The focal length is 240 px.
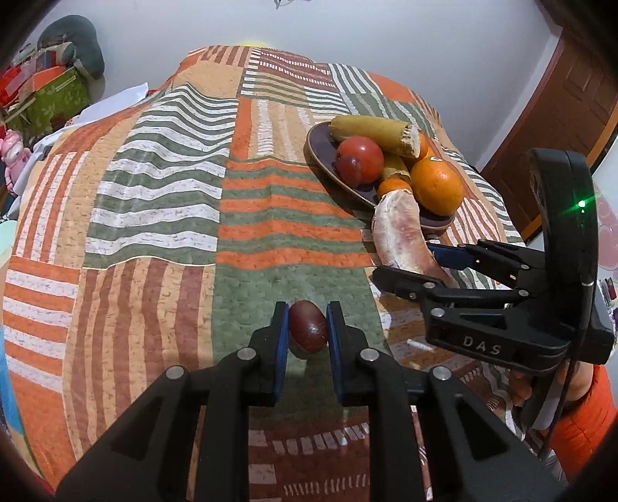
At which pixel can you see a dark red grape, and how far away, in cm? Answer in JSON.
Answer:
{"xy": [308, 325], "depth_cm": 11.1}

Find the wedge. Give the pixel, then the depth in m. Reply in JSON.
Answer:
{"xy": [398, 236], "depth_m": 0.170}

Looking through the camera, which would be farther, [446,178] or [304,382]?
[446,178]

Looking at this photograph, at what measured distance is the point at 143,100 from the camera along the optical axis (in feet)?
0.925

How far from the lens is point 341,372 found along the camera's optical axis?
73mm

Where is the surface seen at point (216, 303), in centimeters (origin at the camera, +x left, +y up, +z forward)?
(5.4, -3.1, 12.7)

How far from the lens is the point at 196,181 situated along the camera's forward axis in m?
0.175

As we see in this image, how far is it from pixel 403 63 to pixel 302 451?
1.627 meters

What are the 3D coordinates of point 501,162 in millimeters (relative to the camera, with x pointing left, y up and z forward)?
(-1710, 773, 1503)

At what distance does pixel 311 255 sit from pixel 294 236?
19mm

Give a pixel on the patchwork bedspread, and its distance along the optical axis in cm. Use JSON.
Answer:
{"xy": [162, 216], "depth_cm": 15.3}

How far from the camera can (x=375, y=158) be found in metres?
0.205

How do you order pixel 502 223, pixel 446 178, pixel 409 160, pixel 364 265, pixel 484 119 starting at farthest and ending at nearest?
1. pixel 484 119
2. pixel 502 223
3. pixel 409 160
4. pixel 446 178
5. pixel 364 265

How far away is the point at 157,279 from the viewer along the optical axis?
0.119m

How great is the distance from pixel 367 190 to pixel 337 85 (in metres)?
0.377

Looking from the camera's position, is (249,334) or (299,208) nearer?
(249,334)

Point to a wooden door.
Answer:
[560, 128]

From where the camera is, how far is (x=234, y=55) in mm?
344

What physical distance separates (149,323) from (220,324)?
0.042 meters

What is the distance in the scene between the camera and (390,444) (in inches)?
1.58

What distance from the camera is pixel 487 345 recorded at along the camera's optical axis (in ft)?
0.263
